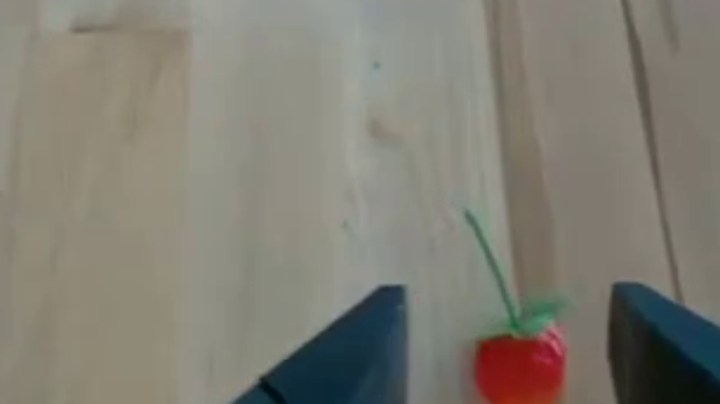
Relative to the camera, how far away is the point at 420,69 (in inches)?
8.85

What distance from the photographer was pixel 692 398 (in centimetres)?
7.7

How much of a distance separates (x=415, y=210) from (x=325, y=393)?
139 millimetres

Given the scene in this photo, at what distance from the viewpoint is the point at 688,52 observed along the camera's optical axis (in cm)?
22.6

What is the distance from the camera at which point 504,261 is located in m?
0.20

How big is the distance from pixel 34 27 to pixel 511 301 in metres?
0.16

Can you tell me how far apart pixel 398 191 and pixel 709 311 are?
9.1 centimetres

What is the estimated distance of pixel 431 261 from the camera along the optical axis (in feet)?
0.67

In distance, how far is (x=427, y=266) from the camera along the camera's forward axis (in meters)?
0.20

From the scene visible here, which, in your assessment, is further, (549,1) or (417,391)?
(549,1)

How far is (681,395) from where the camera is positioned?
0.08 meters

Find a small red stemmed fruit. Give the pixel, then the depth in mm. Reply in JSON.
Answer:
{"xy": [518, 372], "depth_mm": 182}

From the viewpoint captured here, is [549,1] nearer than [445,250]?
No

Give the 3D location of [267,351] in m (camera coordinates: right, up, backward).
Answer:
(-0.023, -0.038, -0.199)

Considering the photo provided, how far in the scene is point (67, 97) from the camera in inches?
8.78

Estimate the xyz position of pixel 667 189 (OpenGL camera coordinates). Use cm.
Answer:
(8.8, 0.4, -21.1)
